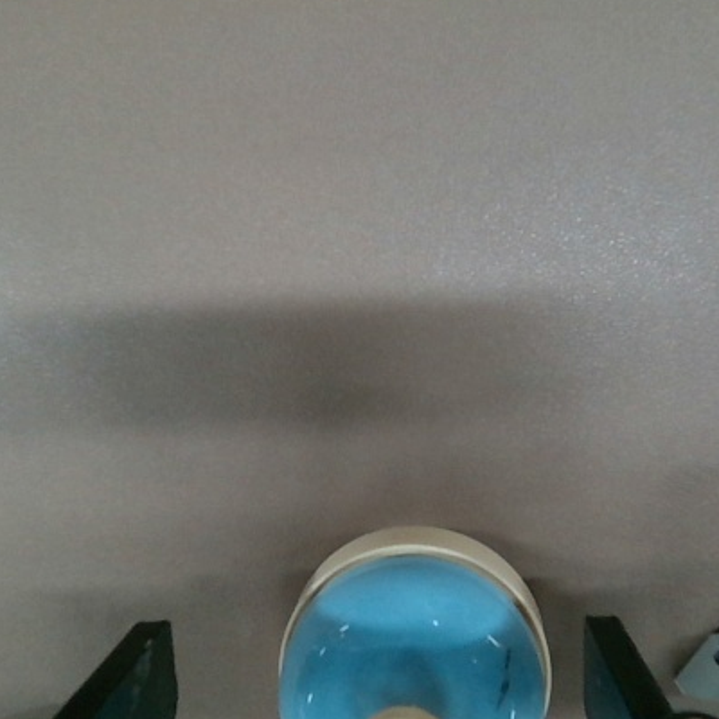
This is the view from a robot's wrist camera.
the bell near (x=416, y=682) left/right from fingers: Right 0.4 inches
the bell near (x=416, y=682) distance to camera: 5.3 inches
